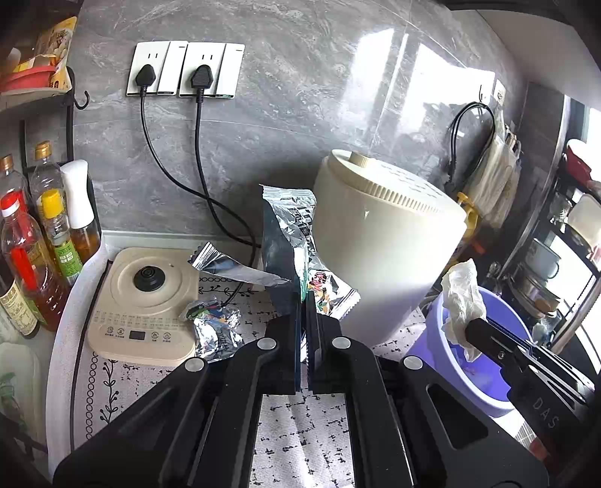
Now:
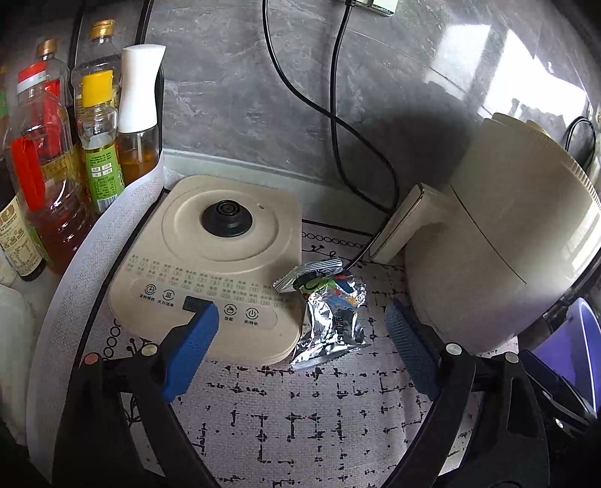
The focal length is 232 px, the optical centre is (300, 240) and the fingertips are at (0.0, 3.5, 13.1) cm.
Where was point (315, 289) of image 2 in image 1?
[196, 316]
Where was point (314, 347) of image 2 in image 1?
[207, 352]
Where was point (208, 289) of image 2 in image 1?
[142, 325]
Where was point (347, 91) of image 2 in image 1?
[212, 169]
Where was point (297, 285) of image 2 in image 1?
[188, 315]
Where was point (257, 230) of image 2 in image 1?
[168, 283]
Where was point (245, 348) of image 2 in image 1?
[165, 357]
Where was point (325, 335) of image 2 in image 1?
[213, 345]
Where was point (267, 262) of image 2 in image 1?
[175, 303]
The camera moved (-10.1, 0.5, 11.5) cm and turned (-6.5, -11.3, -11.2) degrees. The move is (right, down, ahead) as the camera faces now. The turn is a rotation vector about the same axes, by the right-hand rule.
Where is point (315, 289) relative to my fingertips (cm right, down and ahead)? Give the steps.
Match in image 1: (196, 316)
Lens distortion: too large to triangulate
Depth by eye ≈ 17.6 cm
Right of the camera = (x − centre x) × depth / focal length = (315 − 300) × 17.6 / 232 = 1.1 cm
Down from the camera = (y − centre y) × depth / focal length = (289 − 240) × 17.6 / 232 = 3.7 cm
Offset = (right, down, depth) − fingertips = (1.1, 3.7, 17.6) − (0.0, 3.5, 13.1) = (1.1, 0.2, 4.5) cm
Between the fingers? no
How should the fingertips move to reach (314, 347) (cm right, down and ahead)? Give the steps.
Match in image 1: (207, 352)
Lens distortion: too large to triangulate
Depth by eye ≈ 17.6 cm
Right of the camera ≈ 1.2 cm
Down from the camera ≈ 8.8 cm
Offset = (right, down, depth) − fingertips = (1.2, 8.8, 17.6) − (0.0, 3.5, 13.1) = (1.2, 5.3, 4.5) cm
Between the fingers? no
